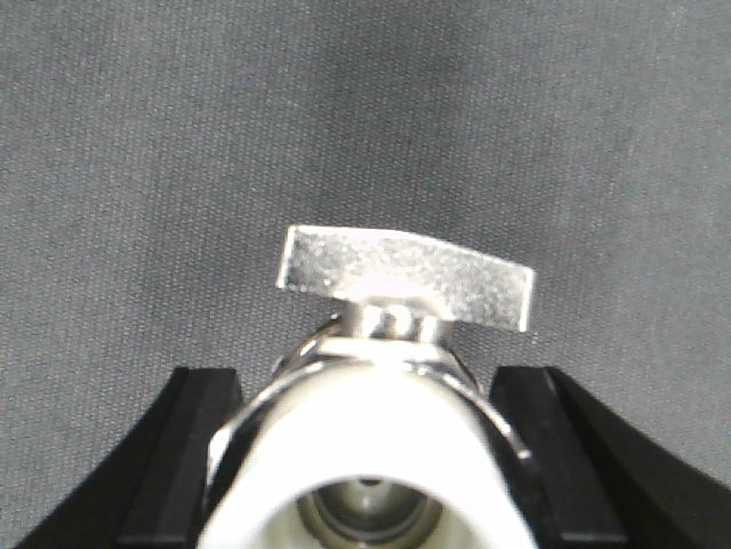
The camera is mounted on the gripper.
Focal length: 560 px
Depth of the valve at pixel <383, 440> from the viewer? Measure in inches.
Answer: Around 3.1 inches
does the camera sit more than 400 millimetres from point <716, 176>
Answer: No
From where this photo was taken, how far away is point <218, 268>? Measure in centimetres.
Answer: Around 20.3 centimetres
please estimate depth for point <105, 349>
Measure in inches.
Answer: Around 8.0 inches
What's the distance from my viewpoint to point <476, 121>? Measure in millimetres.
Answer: Around 206 millimetres
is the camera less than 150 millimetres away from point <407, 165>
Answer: No
